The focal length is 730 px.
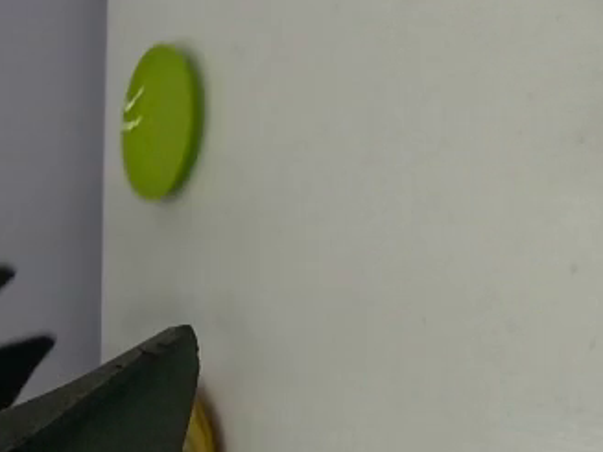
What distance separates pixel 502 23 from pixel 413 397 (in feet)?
0.73

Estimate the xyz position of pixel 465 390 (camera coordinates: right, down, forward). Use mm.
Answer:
(92, 92, 398)

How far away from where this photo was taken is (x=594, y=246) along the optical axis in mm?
332

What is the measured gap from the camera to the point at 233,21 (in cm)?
63.3

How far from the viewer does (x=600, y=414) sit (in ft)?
1.07

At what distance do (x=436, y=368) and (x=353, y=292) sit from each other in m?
0.09

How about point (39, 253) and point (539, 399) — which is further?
point (39, 253)

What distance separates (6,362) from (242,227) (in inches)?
8.32

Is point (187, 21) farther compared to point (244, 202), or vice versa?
point (187, 21)

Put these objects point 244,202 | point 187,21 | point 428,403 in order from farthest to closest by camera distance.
point 187,21
point 244,202
point 428,403

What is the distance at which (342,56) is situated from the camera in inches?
19.96

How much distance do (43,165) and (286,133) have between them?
0.41 m

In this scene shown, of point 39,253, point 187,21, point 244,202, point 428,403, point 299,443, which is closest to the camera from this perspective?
point 428,403

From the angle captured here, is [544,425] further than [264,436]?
No

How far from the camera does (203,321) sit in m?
0.65

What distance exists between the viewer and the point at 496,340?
38.0 centimetres

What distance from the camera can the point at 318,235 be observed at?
1.709 ft

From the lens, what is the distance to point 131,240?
788 millimetres

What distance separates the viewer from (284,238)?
555 mm

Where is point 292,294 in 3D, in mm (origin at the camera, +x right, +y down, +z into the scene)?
(-5, 50, 544)

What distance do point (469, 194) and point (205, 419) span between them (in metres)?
0.34

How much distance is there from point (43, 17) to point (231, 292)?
45.4cm

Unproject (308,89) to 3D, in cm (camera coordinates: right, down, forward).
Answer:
(0.7, -10.0, 53.8)
